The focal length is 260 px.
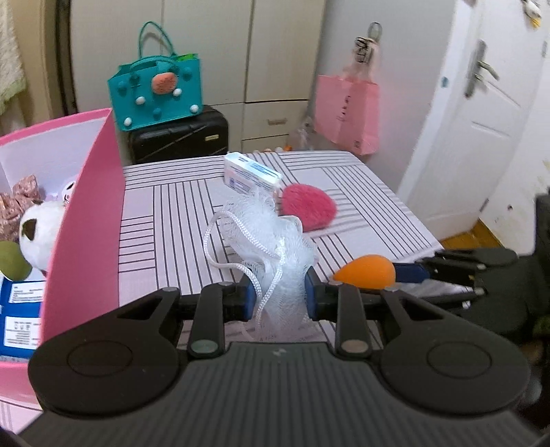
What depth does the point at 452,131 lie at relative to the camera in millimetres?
728

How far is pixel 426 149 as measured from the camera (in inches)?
29.42

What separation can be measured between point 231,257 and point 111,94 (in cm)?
70.1

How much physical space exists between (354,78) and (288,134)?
509mm

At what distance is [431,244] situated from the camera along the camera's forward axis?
30.2 cm

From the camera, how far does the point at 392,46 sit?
0.686 metres

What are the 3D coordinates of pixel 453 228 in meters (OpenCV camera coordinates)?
(1.041, 0.099, 1.262)

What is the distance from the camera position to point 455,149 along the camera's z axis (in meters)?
0.798

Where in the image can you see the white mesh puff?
(271, 240)

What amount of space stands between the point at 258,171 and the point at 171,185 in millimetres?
123

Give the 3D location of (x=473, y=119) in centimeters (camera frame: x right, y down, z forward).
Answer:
(74.4, -35.0, 72.0)

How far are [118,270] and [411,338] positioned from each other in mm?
242

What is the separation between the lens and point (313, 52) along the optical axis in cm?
103.8

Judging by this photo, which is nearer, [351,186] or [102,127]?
[102,127]

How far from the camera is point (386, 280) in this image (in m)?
0.194

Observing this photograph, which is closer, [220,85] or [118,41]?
[118,41]

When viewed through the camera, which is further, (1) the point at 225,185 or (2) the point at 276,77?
(2) the point at 276,77

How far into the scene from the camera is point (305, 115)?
4.149 feet
